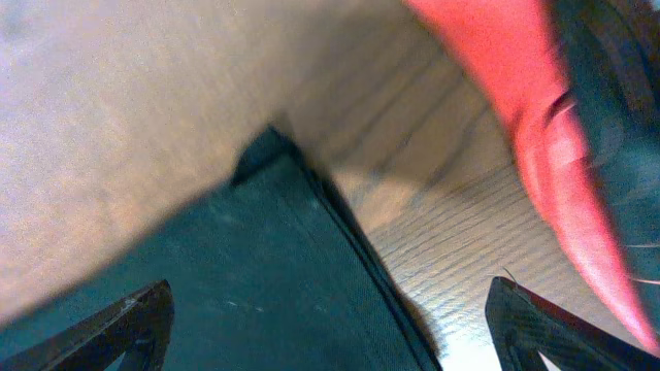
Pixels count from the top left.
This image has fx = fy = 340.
From the lens, point (74, 331) is about 6 cm away.
Measured from the camera, the closer of point (215, 105) and point (42, 293) is point (215, 105).
Measured from the camera, point (584, 232) is 14 cm away.
The camera sees point (46, 214) at a depth of 23 cm.
The z-distance from the camera to point (71, 46) is 23 cm.
Point (75, 230) has a depth from the camera of 23 cm.
